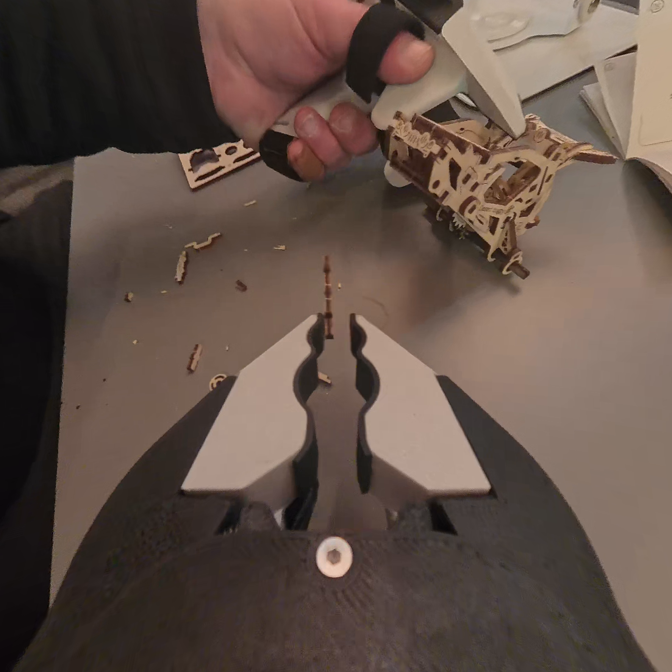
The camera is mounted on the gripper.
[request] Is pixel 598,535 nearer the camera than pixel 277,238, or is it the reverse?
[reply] Pixel 598,535, by the look of it.
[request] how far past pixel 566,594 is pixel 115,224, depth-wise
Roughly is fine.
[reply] The gap is 26 centimeters.
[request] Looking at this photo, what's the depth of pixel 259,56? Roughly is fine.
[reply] About 18 centimeters.
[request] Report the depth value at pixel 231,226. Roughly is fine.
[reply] About 27 centimeters.
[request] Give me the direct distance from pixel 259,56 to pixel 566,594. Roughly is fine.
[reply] Best guess: 26 centimeters.
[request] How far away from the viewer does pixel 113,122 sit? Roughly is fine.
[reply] It's about 21 centimeters away.
